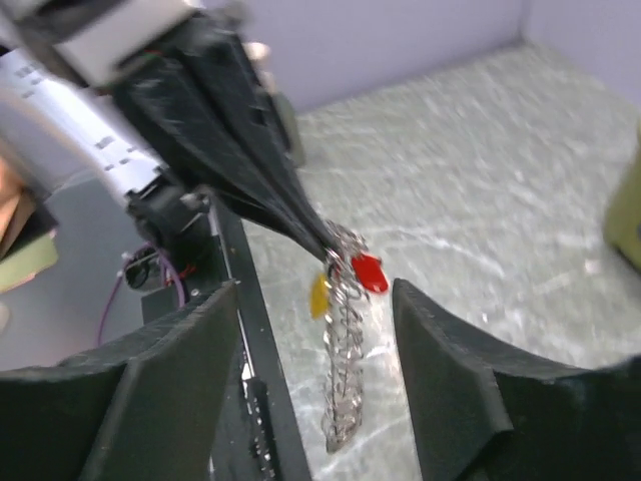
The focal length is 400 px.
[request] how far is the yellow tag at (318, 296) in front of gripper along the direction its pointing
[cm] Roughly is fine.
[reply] around 3 cm
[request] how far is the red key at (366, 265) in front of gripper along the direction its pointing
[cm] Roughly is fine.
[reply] around 6 cm
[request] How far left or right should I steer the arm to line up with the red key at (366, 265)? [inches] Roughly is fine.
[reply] 1 in to the right
